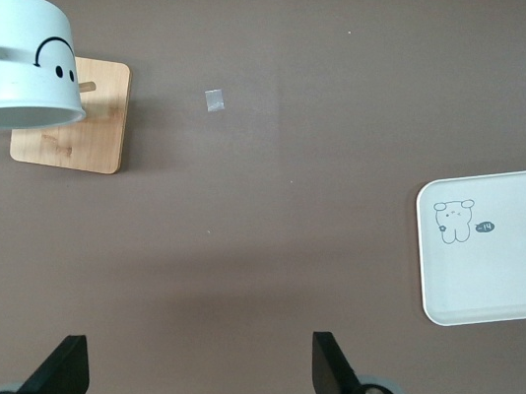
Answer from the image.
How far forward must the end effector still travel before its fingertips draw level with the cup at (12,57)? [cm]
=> Approx. 12.0cm
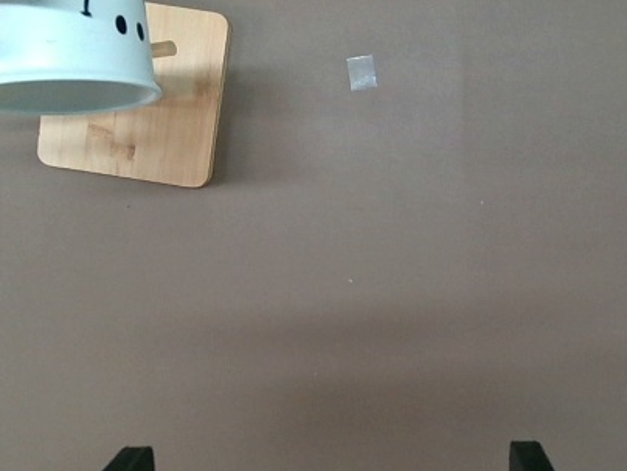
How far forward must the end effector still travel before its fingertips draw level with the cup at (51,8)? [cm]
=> Approx. 11.9cm
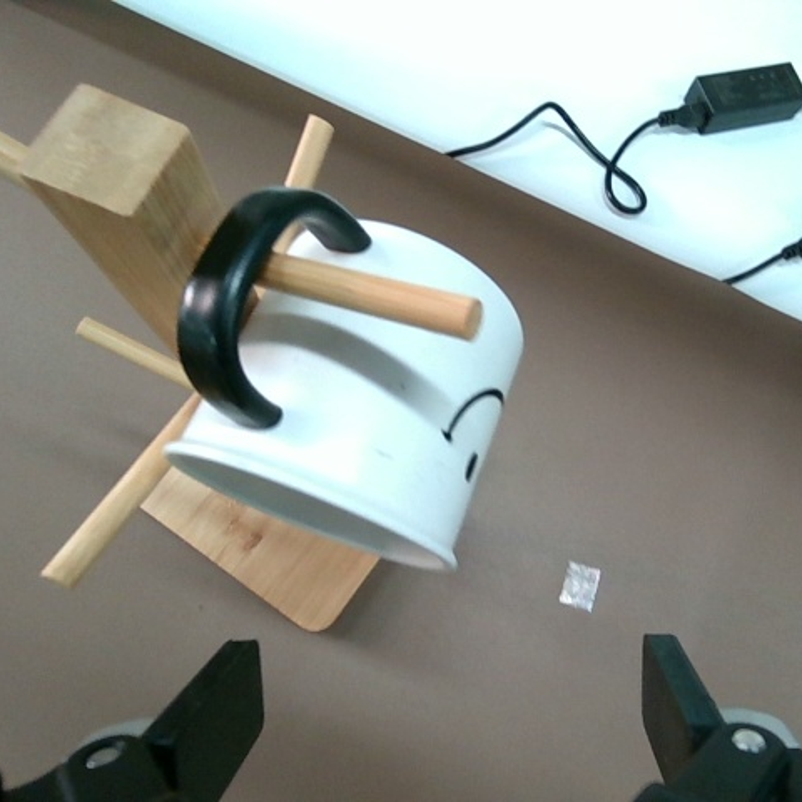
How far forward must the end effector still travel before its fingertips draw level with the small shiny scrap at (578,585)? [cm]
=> Approx. 28.3cm
